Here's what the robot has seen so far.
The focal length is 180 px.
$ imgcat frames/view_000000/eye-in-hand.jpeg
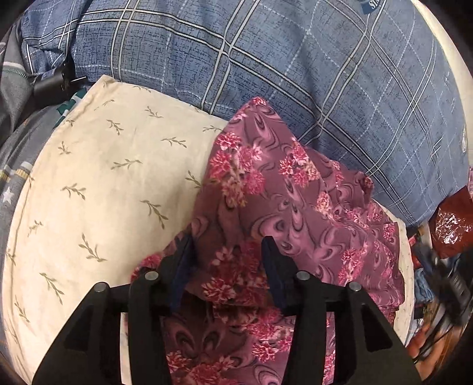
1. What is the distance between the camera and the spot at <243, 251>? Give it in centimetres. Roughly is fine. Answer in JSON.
{"answer_cm": 12}
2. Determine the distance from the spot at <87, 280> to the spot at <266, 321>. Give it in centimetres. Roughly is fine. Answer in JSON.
{"answer_cm": 14}
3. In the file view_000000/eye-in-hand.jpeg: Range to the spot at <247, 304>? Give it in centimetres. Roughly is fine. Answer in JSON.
{"answer_cm": 11}
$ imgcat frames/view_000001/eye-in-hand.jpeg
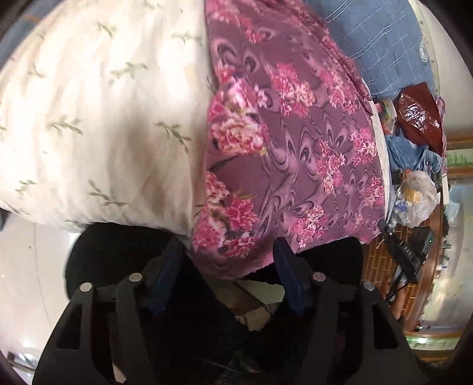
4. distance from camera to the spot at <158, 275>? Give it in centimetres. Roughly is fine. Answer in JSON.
{"answer_cm": 7}
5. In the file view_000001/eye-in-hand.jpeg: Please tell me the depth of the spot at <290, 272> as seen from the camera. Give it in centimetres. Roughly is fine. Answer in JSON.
{"answer_cm": 8}
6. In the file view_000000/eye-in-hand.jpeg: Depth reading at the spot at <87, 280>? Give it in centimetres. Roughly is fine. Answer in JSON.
{"answer_cm": 9}
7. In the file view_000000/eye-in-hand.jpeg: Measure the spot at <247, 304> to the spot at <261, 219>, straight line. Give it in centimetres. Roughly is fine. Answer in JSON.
{"answer_cm": 6}
